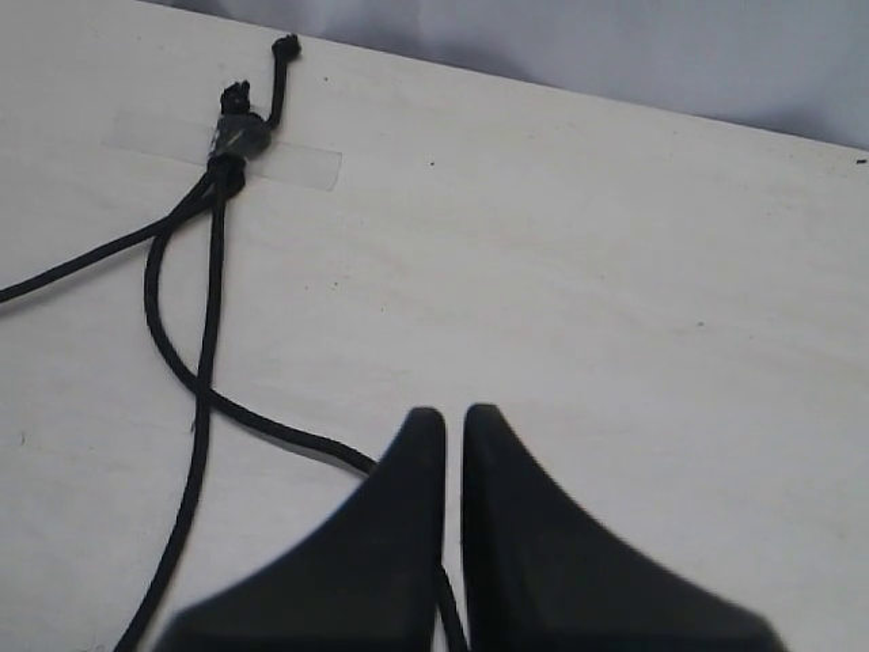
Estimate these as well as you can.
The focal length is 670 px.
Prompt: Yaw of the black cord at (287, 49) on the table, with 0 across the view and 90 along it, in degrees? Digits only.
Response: 87

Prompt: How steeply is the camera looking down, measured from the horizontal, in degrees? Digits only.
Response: 60

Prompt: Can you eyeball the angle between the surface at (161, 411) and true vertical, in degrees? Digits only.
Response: 90

